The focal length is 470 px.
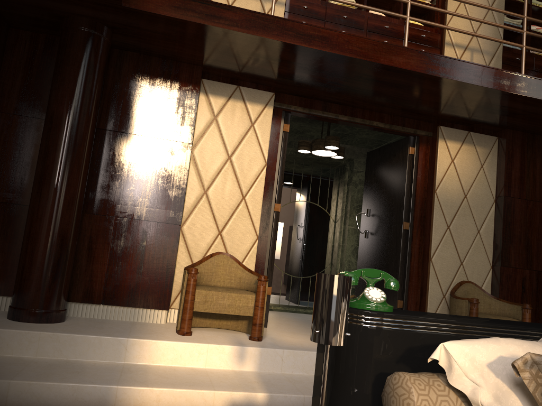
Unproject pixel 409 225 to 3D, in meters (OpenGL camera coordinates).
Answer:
(1.22, -0.20, -4.11)

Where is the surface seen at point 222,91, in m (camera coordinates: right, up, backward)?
(-0.38, 0.88, -3.67)

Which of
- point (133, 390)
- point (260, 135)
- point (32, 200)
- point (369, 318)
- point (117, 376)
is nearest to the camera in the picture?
point (369, 318)

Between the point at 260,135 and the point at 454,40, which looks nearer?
the point at 260,135

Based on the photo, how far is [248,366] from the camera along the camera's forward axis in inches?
109

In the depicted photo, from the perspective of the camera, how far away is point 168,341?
105 inches

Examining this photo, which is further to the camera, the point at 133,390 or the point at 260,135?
the point at 260,135

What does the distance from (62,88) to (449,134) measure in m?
3.10

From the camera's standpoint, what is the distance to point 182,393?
7.32ft

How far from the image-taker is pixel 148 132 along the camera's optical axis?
3.42 m

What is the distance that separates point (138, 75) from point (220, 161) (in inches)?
34.0

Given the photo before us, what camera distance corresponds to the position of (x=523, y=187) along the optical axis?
414 cm

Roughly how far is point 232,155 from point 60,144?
4.10 feet

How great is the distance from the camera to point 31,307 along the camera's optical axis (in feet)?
9.09

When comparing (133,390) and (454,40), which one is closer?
(133,390)

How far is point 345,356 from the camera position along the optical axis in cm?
142

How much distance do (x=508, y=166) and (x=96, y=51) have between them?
3458mm

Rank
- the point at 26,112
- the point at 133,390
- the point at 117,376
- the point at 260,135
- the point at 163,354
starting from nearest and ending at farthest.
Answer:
the point at 133,390
the point at 117,376
the point at 163,354
the point at 26,112
the point at 260,135

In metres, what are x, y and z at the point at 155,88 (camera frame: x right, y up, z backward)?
(-0.85, 0.85, -3.46)

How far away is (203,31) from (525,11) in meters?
2.47

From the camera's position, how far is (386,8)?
4510mm

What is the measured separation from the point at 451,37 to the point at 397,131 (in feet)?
3.31

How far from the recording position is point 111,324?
3025 millimetres
